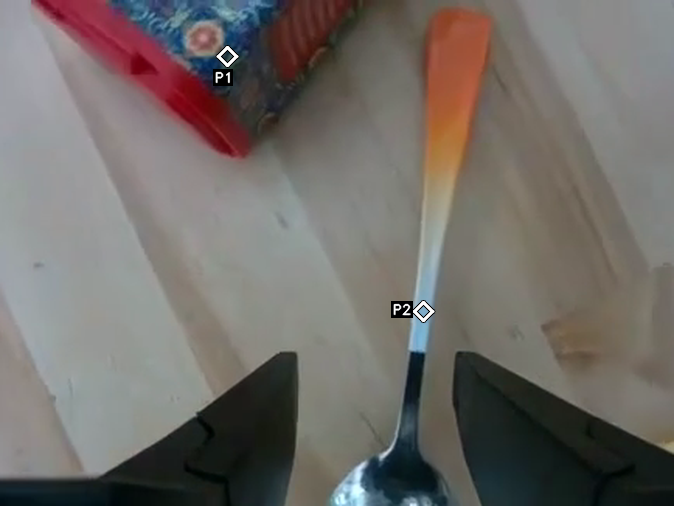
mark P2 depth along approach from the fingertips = 2.6 cm.
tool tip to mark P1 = 7.2 cm.
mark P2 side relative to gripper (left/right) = Right.
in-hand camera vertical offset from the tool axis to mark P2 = Up: 0.3 cm.
